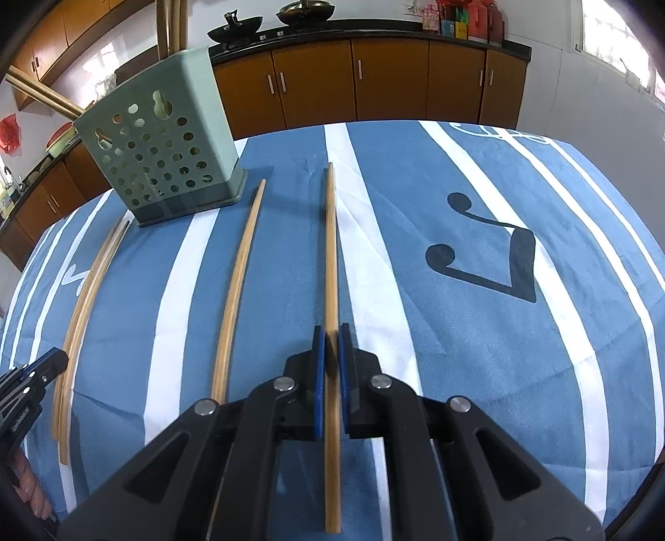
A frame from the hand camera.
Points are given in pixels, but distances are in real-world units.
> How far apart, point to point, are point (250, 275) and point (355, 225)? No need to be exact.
about 8 cm
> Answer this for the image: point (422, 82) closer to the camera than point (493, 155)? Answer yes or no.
no
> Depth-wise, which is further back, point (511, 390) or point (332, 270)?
point (332, 270)
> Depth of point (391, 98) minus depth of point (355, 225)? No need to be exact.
about 91 cm
